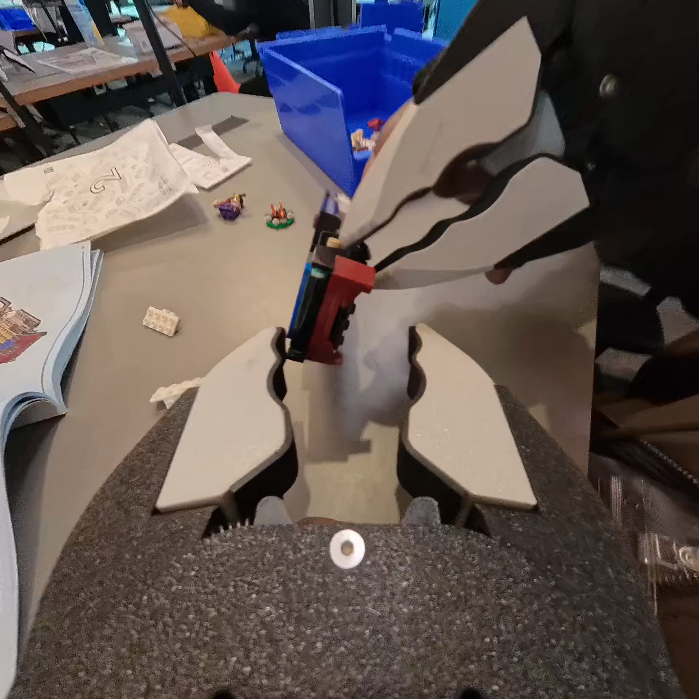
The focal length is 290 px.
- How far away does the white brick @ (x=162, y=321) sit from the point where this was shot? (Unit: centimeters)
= 23.8
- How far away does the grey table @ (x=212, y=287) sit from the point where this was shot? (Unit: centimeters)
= 26.9
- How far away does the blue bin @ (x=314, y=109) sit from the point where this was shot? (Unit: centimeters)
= 33.3
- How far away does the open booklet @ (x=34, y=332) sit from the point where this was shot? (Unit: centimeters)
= 22.7
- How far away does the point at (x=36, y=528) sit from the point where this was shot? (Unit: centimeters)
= 15.7
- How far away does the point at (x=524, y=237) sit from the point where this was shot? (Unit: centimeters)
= 11.7
